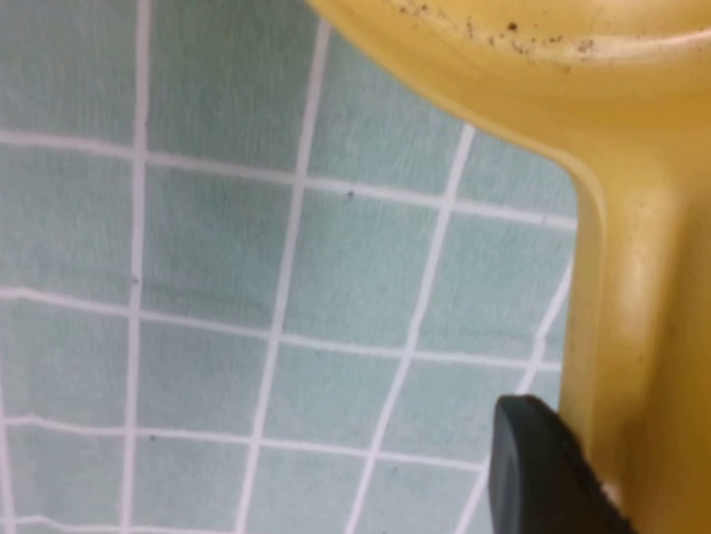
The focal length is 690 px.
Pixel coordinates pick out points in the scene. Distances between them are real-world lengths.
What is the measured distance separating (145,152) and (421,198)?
7.0 centimetres

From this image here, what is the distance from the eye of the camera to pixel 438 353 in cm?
20.9

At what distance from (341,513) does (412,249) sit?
0.113m

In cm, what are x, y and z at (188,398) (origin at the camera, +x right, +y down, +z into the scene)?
(-5.2, 4.1, 21.5)

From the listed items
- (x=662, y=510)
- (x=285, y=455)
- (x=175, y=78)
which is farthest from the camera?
(x=285, y=455)

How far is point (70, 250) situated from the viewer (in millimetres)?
185

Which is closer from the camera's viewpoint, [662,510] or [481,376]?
[662,510]

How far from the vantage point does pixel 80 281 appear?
191mm

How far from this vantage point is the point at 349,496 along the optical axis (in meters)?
0.243

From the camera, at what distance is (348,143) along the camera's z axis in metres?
0.172

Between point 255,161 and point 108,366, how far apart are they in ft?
0.267

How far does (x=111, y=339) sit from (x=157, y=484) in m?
0.063

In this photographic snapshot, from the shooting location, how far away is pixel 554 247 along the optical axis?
0.190 m

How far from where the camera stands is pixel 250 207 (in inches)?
7.12

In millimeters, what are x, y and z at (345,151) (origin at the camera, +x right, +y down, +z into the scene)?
(-2, -29, 173)

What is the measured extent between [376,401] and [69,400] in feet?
0.312

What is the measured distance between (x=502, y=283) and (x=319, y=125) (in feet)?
0.227

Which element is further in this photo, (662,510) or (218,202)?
(218,202)

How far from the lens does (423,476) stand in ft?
0.782

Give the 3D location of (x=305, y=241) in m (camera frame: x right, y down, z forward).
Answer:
(-0.013, -0.007, 0.187)

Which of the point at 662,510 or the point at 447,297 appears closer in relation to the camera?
the point at 662,510

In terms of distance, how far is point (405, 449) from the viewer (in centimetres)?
23.2

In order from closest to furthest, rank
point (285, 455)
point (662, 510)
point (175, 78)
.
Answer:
point (662, 510)
point (175, 78)
point (285, 455)
